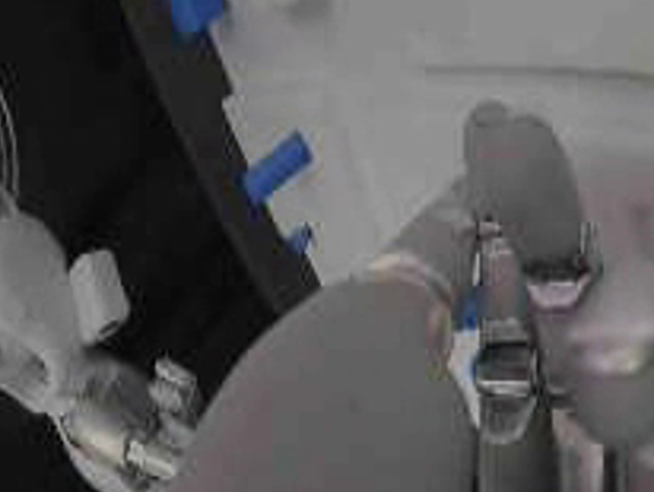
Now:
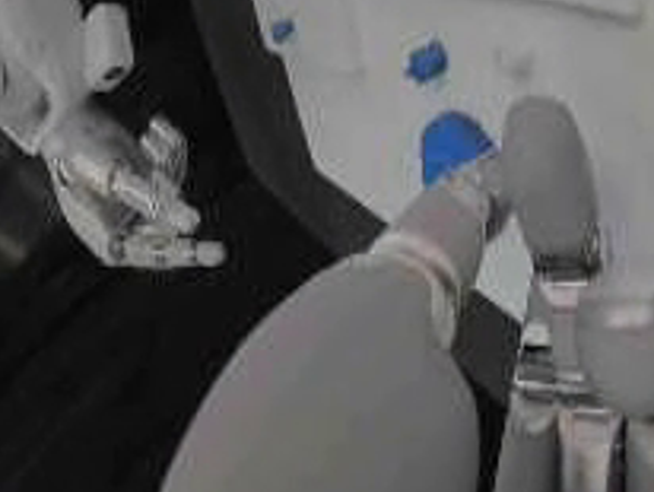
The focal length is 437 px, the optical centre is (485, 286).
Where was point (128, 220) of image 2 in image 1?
[148, 478]
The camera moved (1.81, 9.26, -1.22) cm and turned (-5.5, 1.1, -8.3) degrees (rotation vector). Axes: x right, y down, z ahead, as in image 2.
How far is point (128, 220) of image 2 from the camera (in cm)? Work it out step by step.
Same point in image 1: (148, 478)
Lens distortion: too large to triangulate
Depth by eye ≈ 27.8 cm
